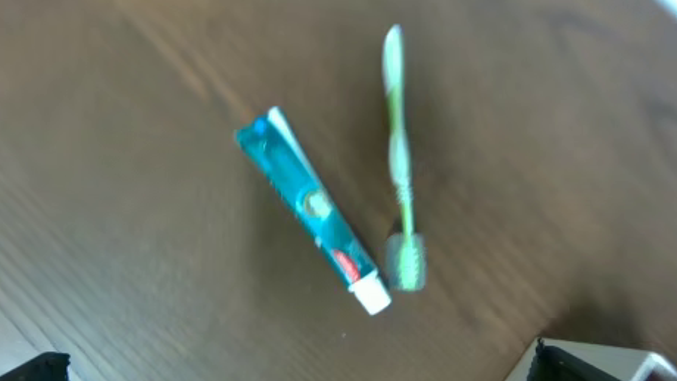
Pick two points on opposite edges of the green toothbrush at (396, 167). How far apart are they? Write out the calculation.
Real size ≈ 18.3 cm
Endpoints: (385, 36), (408, 290)
Size in pixels = sqrt((408 - 385)^2 + (290 - 36)^2) = 255 px
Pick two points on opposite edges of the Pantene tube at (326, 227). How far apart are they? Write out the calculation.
Real size ≈ 14.6 cm
Endpoints: (255, 121), (381, 309)
Size in pixels = sqrt((381 - 255)^2 + (309 - 121)^2) = 226 px
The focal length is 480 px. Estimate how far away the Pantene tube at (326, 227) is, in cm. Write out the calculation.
Depth = focal length * real size / size in pixels = 480 * 14.6 / 226 = 31.0 cm
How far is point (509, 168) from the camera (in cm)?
35.6
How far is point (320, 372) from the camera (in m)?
0.301
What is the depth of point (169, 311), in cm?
29.0
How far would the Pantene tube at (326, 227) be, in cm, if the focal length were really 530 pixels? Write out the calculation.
Depth = focal length * real size / size in pixels = 530 * 14.6 / 226 = 34.2 cm
